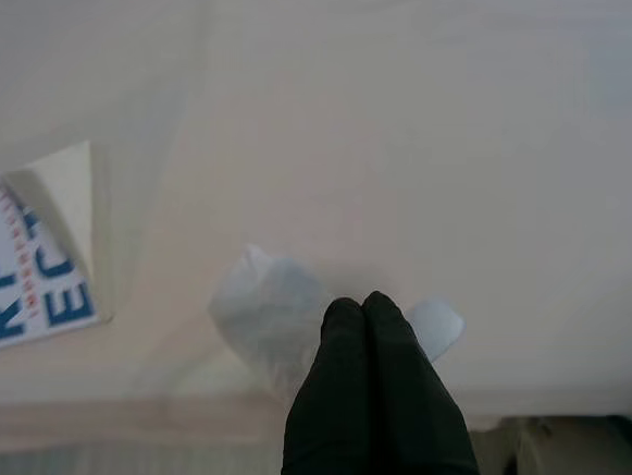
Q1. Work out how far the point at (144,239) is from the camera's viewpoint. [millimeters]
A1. 326 mm

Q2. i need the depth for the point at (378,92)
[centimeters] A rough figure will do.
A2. 30 cm

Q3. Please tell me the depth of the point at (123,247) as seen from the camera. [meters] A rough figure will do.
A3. 0.33 m

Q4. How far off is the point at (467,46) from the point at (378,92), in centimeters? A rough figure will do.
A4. 7 cm

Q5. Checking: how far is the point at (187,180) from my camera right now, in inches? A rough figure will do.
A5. 13 in

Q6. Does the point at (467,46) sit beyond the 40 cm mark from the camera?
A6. no

